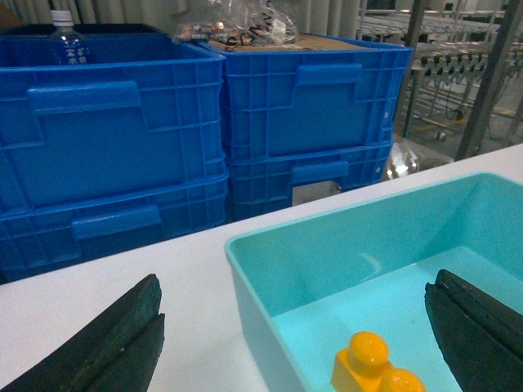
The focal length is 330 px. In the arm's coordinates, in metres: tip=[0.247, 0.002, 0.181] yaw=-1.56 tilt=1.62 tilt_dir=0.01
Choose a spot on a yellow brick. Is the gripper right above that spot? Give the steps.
Yellow brick: pixel (375, 371)
Going straight down, the gripper lands: below the image
Offset right in the image ~ 0.053 m
Offset up in the image ~ 0.056 m
Image right, in the arm's axes = (cos(yaw), sin(yaw)) = (cos(-1.56), sin(-1.56)) = (0.011, -1.000)
Image up, in the arm's axes = (-sin(yaw), cos(yaw)) = (1.000, 0.011)
Move = offset right * image right + offset up * image up = 0.053 * (0.011, -1.000) + 0.056 * (1.000, 0.011) = (0.057, -0.052) m
New position = tip + move = (0.247, 0.002) + (0.057, -0.052) = (0.304, -0.050) m
Length of the move = sqrt(0.057**2 + (-0.052)**2) = 0.077 m
Lined up (within 0.02 m)? 0.077 >= 0.02, so no
